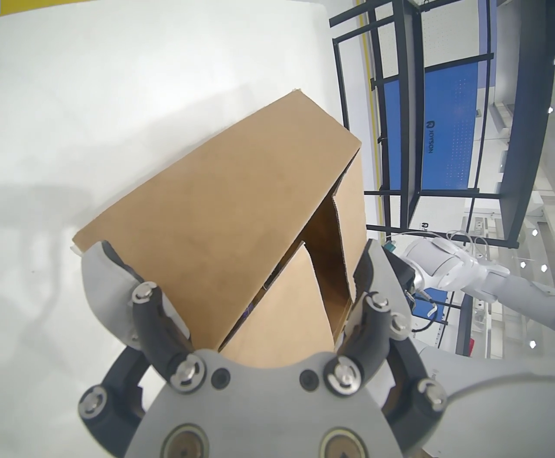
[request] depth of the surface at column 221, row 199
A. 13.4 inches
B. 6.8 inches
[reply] B
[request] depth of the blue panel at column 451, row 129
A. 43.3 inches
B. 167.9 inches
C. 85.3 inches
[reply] C
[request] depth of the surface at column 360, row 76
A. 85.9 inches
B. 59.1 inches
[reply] A
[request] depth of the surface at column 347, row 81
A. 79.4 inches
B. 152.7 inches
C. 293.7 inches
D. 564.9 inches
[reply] A
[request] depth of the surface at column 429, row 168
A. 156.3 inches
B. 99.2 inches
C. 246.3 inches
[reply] B
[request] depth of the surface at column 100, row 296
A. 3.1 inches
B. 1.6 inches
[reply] A
